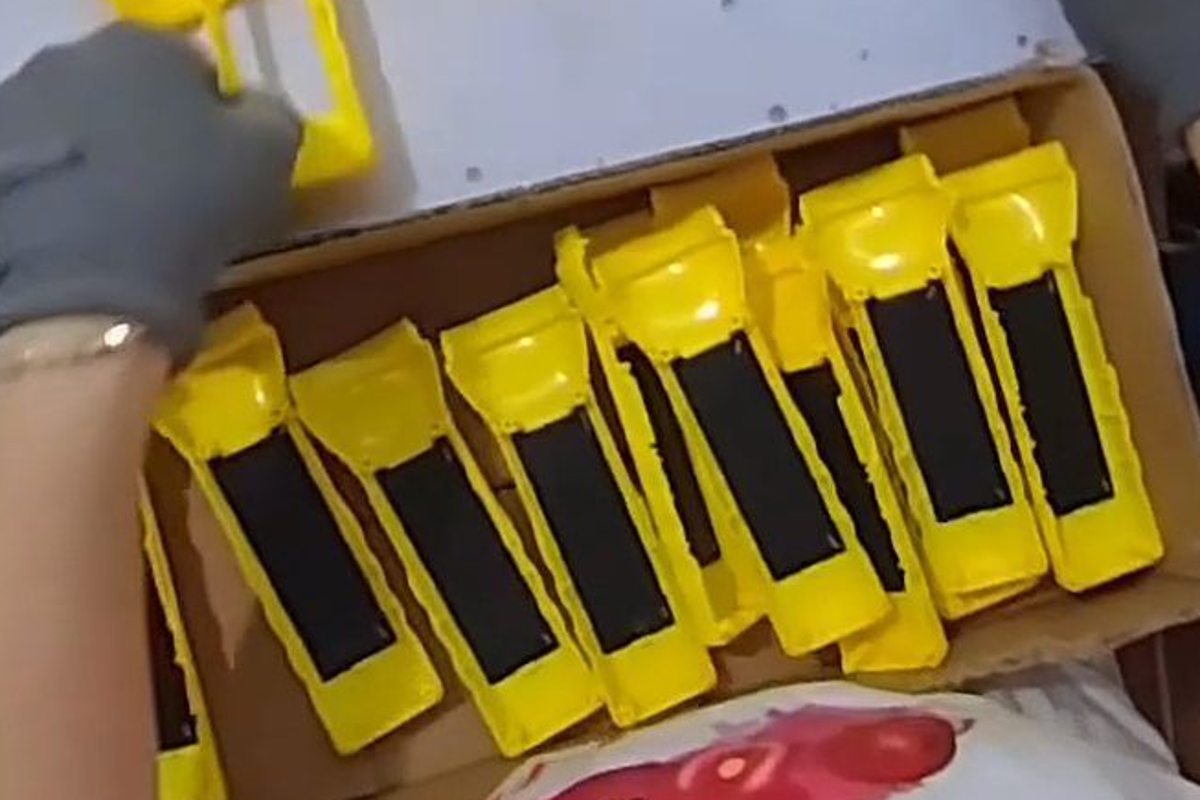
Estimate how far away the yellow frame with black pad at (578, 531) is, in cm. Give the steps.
Edges: (496, 309), (679, 706)
Real span ≈ 16.7 cm
Span in pixels = √((679 - 496)² + (706 - 309)²) = 437 px
Focal length ≈ 1270 px
Depth = focal length × real span / span in pixels = 1270 × 16.7 / 437 = 48.5 cm
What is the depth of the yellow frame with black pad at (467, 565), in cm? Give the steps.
Edges: (348, 349), (545, 743)
Real span ≈ 16.6 cm
Span in pixels = √((545 - 348)² + (743 - 349)²) = 441 px
Depth = focal length × real span / span in pixels = 1270 × 16.6 / 441 = 47.8 cm
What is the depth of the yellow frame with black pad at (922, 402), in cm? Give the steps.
Edges: (862, 172), (1009, 588)
Real span ≈ 16.4 cm
Span in pixels = √((1009 - 862)² + (588 - 172)²) = 441 px
Depth = focal length × real span / span in pixels = 1270 × 16.4 / 441 = 47.2 cm
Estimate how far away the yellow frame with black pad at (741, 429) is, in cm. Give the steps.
Edges: (642, 223), (823, 649)
Real span ≈ 17.0 cm
Span in pixels = √((823 - 642)² + (649 - 223)²) = 463 px
Depth = focal length × real span / span in pixels = 1270 × 17.0 / 463 = 46.6 cm
